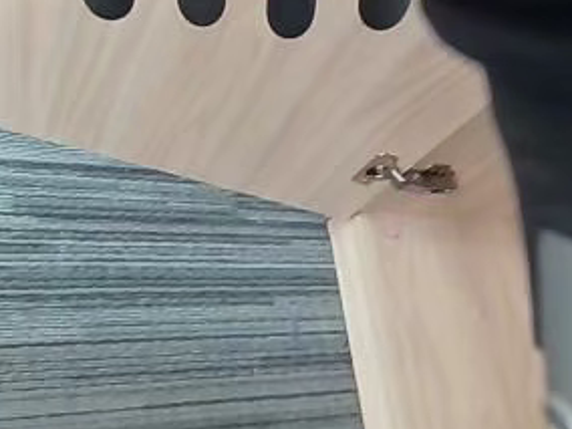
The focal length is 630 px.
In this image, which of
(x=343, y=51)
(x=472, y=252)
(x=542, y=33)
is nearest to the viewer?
(x=542, y=33)

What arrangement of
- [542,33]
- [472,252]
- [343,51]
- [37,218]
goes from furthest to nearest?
[472,252] > [37,218] > [343,51] > [542,33]

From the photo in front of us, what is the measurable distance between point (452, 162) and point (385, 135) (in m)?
0.086

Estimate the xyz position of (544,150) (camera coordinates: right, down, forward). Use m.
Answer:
(0.025, -0.006, 0.064)

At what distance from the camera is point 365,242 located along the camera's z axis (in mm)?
620

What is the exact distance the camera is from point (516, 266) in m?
0.662

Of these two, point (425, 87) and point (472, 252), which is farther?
point (472, 252)

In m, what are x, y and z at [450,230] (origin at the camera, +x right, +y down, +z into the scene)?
(0.159, 0.015, 0.649)

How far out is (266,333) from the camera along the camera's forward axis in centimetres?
61.0

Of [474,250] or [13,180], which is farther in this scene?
[474,250]

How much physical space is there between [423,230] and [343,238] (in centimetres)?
7.8

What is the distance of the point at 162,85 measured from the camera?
0.446 m

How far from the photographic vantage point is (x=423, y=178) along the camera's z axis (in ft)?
1.818

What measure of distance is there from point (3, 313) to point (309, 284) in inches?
11.54

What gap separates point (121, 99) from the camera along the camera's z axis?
1.535ft

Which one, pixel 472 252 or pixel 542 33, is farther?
pixel 472 252

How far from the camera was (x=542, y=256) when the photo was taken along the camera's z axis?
0.237ft

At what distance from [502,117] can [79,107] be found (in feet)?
1.530

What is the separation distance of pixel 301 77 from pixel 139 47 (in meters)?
0.112

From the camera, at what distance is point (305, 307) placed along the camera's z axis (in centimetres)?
63.8

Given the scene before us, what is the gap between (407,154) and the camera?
52.0cm

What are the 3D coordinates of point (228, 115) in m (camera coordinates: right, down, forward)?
(-0.046, -0.077, 0.480)

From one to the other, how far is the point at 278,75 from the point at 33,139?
0.290 metres
